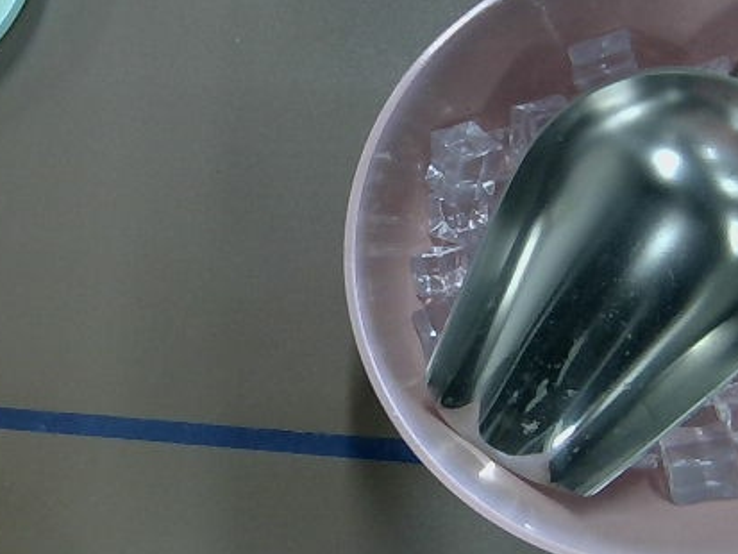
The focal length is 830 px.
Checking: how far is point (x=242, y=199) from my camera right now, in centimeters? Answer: 37.6
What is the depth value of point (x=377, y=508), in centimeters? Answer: 35.9
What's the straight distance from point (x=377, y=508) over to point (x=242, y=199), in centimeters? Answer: 15.1
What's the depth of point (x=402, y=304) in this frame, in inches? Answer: 12.5
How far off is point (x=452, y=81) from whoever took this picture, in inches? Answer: 12.0
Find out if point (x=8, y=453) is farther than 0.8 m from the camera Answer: No
